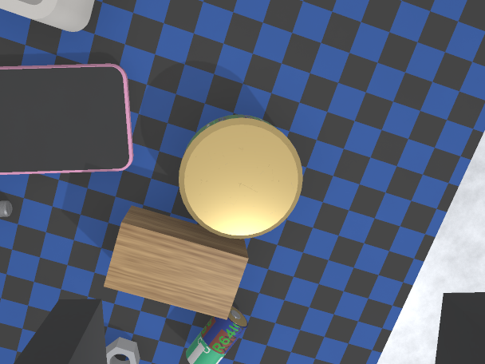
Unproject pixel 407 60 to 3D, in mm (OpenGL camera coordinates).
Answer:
(118, 87, -311)

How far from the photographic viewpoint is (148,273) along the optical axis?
0.293m

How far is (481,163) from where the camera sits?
107.1cm

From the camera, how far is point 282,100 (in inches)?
12.25

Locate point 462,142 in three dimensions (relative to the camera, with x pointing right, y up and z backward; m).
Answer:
(0.165, 0.030, -0.329)

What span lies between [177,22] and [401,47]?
160mm

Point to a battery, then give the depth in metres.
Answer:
(215,341), 0.325 metres

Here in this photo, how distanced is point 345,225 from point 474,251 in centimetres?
95.3

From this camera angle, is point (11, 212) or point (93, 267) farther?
point (93, 267)

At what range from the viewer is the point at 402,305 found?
0.359 m

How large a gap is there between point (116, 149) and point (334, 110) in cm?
16.2

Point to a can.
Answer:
(240, 176)

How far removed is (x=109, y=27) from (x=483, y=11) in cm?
26.2

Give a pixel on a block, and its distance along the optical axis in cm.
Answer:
(176, 263), 29.3 cm

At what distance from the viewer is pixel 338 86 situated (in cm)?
31.2

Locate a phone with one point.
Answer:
(18, 119)

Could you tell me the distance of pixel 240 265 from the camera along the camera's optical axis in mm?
297

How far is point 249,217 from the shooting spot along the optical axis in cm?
29.3

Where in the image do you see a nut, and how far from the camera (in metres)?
(124,349), 0.334 metres

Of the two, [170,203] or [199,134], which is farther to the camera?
[170,203]

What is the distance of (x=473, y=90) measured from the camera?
1.051 feet
